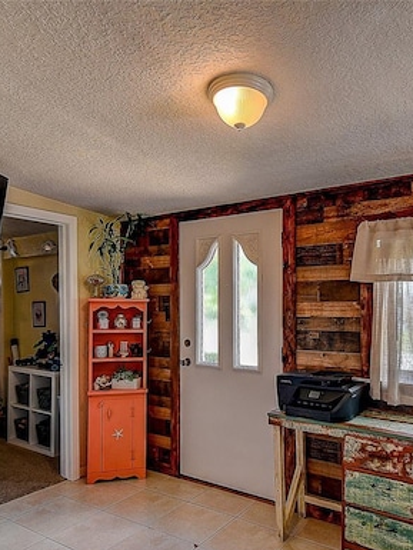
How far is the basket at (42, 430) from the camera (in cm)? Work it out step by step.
Endpoints: (46, 417), (46, 447)
Real span: about 29.6 cm
Span in the image = 447 - 417 = 30 px
Focal length: about 420 px
Distance = focal length * real span / span in the image = 420 * 29.6 / 30 = 414.4 cm
